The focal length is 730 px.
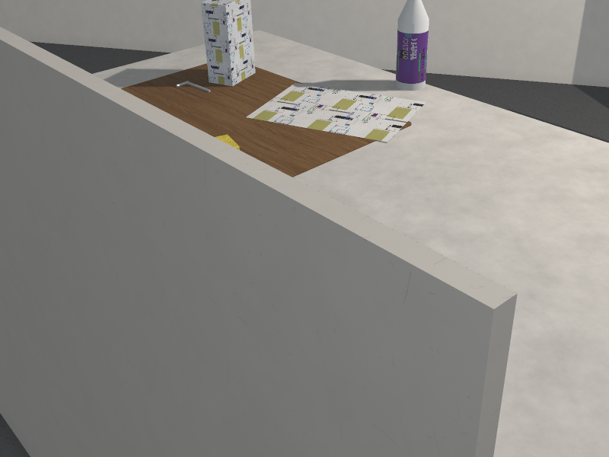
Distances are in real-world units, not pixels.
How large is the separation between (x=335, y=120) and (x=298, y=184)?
928 mm

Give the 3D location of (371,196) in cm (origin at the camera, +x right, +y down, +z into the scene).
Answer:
(10.4, -4.9, 114.9)

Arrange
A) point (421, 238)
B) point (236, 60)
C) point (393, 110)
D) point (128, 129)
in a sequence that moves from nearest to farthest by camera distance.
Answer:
point (128, 129) → point (421, 238) → point (393, 110) → point (236, 60)

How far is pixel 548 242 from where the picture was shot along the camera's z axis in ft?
3.347

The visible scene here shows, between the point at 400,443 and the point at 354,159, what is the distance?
32.25 inches

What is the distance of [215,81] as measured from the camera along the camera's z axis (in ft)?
5.257

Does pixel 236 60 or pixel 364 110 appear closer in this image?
pixel 364 110

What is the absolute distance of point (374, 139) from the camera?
1.328 metres

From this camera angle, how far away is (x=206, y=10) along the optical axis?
1.526 metres

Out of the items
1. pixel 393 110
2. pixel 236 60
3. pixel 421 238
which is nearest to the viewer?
pixel 421 238

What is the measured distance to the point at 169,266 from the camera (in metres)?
0.682

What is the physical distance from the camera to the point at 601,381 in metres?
0.784

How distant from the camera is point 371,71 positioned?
165.0 cm

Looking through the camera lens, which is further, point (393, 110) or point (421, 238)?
point (393, 110)

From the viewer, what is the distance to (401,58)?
1.514 meters

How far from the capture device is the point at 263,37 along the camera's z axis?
1896mm

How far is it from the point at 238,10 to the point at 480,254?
825mm

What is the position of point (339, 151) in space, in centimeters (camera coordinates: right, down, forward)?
(6.1, -13.4, 128.9)

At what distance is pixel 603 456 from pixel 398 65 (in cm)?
100.4

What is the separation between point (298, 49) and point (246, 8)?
26.0 centimetres

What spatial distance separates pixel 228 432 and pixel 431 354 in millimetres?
347

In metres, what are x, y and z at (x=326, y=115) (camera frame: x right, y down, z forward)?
(0.042, -0.221, 1.433)
